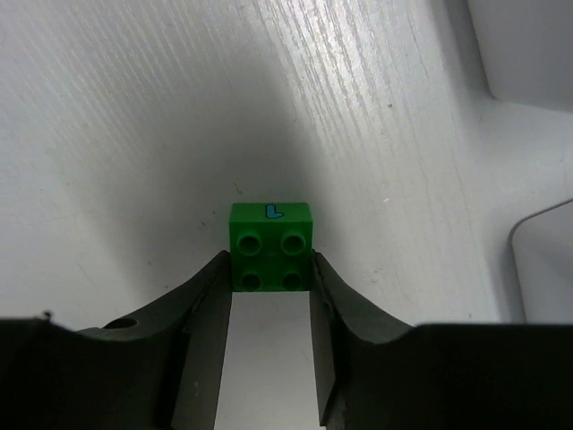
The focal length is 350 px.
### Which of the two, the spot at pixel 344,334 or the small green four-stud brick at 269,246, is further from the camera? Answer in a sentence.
The small green four-stud brick at 269,246 is the more distant one.

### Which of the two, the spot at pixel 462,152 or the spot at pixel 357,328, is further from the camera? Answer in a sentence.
The spot at pixel 462,152 is the more distant one.

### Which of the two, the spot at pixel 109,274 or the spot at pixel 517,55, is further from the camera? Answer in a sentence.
The spot at pixel 109,274 is the more distant one.

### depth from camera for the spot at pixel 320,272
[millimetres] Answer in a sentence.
Its depth is about 117 mm.

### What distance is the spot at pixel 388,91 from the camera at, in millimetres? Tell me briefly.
Looks like 132 mm.

